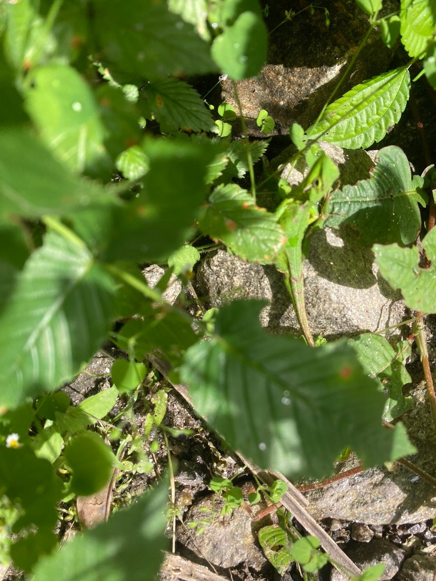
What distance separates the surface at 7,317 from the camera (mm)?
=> Depth: 204 millimetres.
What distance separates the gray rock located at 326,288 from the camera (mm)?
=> Depth: 373 millimetres.
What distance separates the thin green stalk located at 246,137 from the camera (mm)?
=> Depth: 297 millimetres.
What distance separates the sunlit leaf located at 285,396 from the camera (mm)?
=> Depth: 223 millimetres.
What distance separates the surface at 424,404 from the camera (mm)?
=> Depth: 396 millimetres.
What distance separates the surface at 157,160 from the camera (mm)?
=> Depth: 201 millimetres.
